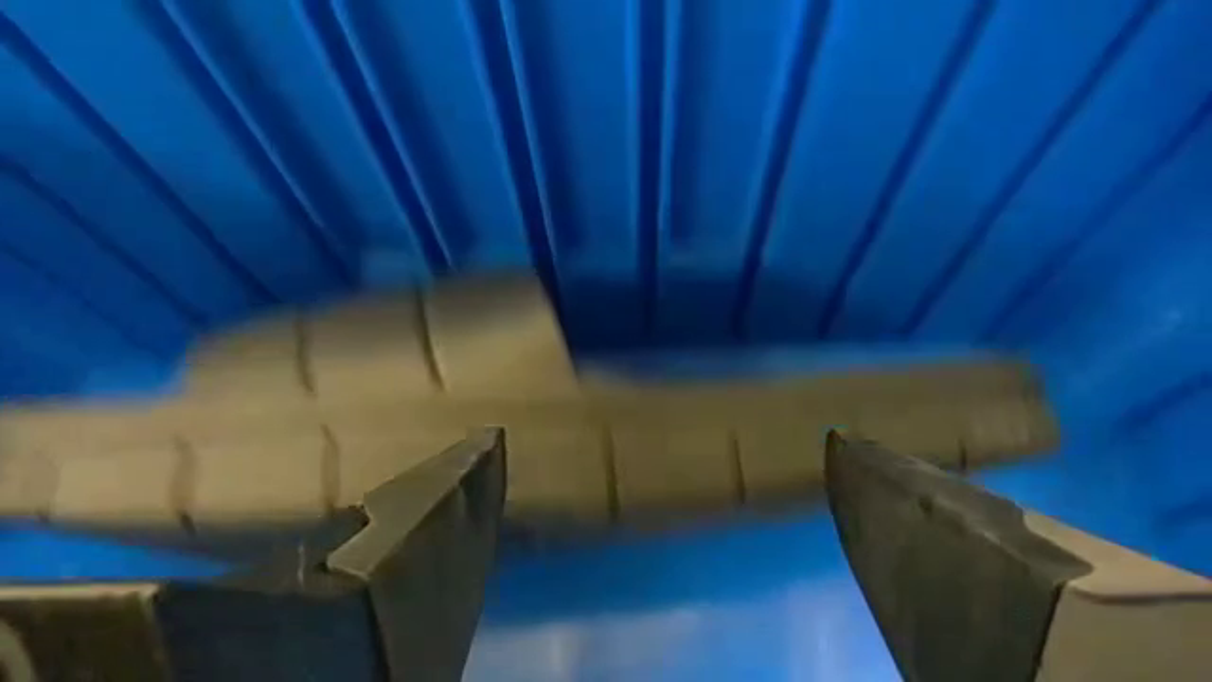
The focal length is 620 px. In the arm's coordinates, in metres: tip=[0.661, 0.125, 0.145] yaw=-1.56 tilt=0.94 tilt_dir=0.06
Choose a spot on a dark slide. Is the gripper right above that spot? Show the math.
Dark slide: pixel (569, 427)
Where the gripper would land: (667, 482)
Offset right in the picture ~ -0.019 m
Offset up in the picture ~ 0.009 m
Picture right, in the arm's axes = (cos(yaw), sin(yaw)) = (cos(-1.56), sin(-1.56)) = (0.011, -1.000)
Picture up, in the arm's axes = (-sin(yaw), cos(yaw)) = (1.000, 0.011)
Move = offset right * picture right + offset up * picture up = -0.019 * (0.011, -1.000) + 0.009 * (1.000, 0.011) = (0.009, 0.019) m
New position = tip + move = (0.661, 0.125) + (0.009, 0.019) = (0.670, 0.144) m
Length of the move = sqrt(0.009**2 + 0.019**2) = 0.021 m
Lined up (within 0.02 m)? 0.021 >= 0.02, so no
